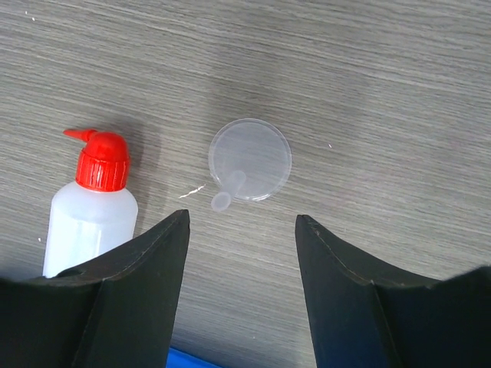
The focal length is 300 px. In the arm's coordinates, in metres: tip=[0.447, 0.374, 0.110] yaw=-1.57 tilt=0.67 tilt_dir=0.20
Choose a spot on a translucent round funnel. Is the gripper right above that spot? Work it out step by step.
Translucent round funnel: pixel (249, 157)
Going straight down, the gripper lands at: (260, 182)
Offset right in the image ~ -0.009 m
Offset up in the image ~ 0.020 m
Image right, in the arm's axes = (cos(yaw), sin(yaw)) = (cos(-1.57), sin(-1.57)) = (0.001, -1.000)
Image up, in the arm's axes = (-sin(yaw), cos(yaw)) = (1.000, 0.001)
Move = offset right * image right + offset up * image up = -0.009 * (0.001, -1.000) + 0.020 * (1.000, 0.001) = (0.020, 0.009) m
Target = tip + move = (0.447, 0.374) + (0.020, 0.009) = (0.467, 0.383) m
Distance to move = sqrt(0.020**2 + 0.009**2) = 0.022 m
Lined up (within 0.02 m)? 0.022 >= 0.02, so no
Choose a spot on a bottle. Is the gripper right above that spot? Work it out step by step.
Bottle: pixel (94, 211)
Going straight down, the gripper lands at: (260, 182)
Offset right in the image ~ -0.108 m
Offset up in the image ~ -0.013 m
Image right, in the arm's axes = (cos(yaw), sin(yaw)) = (cos(-1.57), sin(-1.57)) = (0.001, -1.000)
Image up, in the arm's axes = (-sin(yaw), cos(yaw)) = (1.000, 0.001)
Move = offset right * image right + offset up * image up = -0.108 * (0.001, -1.000) + (-0.013) * (1.000, 0.001) = (-0.013, 0.108) m
Target = tip + move = (0.447, 0.374) + (-0.013, 0.108) = (0.434, 0.482) m
Distance to move = sqrt((-0.013)**2 + 0.108**2) = 0.109 m
Lined up (within 0.02 m)? 0.109 >= 0.02, so no
